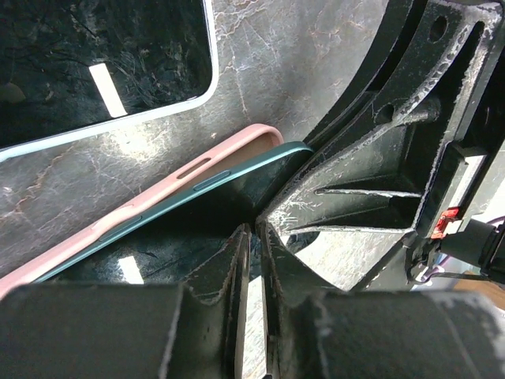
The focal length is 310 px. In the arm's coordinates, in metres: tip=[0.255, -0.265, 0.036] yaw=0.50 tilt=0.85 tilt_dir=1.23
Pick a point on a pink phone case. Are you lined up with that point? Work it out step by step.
Pink phone case: pixel (256, 138)
Going straight down, the gripper lands at: (248, 226)
Error right in the image: about 0.021 m
Error up in the image: about 0.039 m
Image right, in the arm's axes = (cos(yaw), sin(yaw)) = (cos(0.50), sin(0.50)) = (0.878, 0.479)
Image up, in the arm's axes = (-sin(yaw), cos(yaw)) = (-0.479, 0.878)
Move = error right * image right + error up * image up = 0.021 * (0.878, 0.479) + 0.039 * (-0.479, 0.878) = (0.000, 0.044) m
Goal = tip + move = (0.255, -0.265) + (0.000, 0.044) = (0.255, -0.221) m
Distance to move = sqrt(0.000^2 + 0.044^2) = 0.044 m
Lined up (within 0.02 m)? 0.044 >= 0.02, so no
